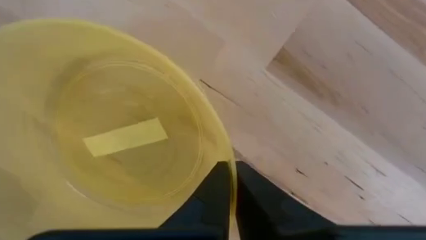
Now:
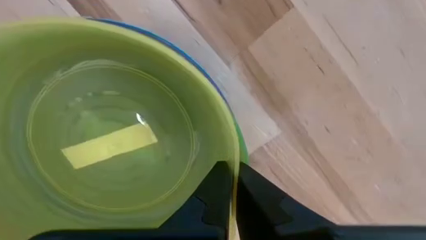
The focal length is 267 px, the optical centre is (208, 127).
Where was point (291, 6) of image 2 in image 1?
[44, 193]
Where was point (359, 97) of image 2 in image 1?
hidden
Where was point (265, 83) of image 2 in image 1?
out of view
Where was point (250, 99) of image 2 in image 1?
out of view
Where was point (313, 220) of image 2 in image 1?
on the gripper
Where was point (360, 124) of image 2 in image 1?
out of view
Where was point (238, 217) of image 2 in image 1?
on the gripper
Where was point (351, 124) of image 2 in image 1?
out of view
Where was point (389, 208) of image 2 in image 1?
out of view
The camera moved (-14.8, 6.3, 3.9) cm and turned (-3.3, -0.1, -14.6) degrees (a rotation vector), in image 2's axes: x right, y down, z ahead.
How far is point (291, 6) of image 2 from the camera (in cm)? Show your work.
Same point in image 1: (44, 193)
Lens distortion: small
Without the rotation = (44, 193) rotated by (3.3, 0.1, 14.6) degrees = (37, 134)
Disparity in x = 37 - 291 = -254 px
Pixels from centre = 37 - 208 = -171 px
Depth = (focal length * move right - pixels from centre * move ahead) / disparity = (267 * (-14.8) - (-171) * 3.9) / (-254) = (-3951.6 - (-666.9)) / (-254) = -3284.7 / (-254) = 12.9 cm
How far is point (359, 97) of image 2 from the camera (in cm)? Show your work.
Same point in image 1: hidden, so can't triangulate
Depth by eye ~ 13.8 cm
